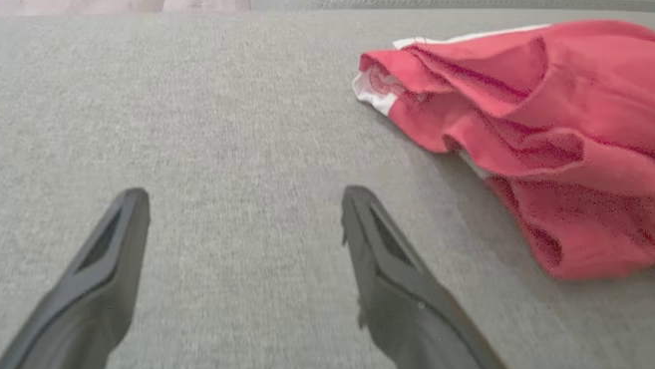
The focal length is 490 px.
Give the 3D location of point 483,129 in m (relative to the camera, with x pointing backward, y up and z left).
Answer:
(-0.189, 0.020, -0.056)

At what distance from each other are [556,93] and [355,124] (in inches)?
3.71

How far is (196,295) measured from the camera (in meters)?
0.162

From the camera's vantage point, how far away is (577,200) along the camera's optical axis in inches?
7.43

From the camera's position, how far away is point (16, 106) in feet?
0.774

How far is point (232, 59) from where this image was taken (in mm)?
296

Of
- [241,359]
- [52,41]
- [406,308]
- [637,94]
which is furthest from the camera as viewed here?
[52,41]

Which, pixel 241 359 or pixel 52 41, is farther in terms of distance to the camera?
pixel 52 41

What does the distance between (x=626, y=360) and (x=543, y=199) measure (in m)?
0.056

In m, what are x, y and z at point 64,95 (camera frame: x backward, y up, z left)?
(-0.248, 0.049, 0.144)

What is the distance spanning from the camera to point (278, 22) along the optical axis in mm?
364

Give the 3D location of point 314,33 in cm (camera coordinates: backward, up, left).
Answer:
(-34.5, 10.7, 0.9)

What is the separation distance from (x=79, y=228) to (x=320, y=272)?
0.305ft

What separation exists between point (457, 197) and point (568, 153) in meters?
0.048

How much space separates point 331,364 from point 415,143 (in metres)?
0.120

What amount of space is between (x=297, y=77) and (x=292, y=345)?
0.168 m

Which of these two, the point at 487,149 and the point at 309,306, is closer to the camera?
the point at 309,306

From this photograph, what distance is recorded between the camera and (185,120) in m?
0.237

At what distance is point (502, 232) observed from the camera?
0.201m

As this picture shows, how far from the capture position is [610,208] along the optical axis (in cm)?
18.8

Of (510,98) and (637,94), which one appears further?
(510,98)

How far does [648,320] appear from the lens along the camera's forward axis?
7.13 inches

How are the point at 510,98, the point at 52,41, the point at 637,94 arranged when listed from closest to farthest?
the point at 637,94, the point at 510,98, the point at 52,41
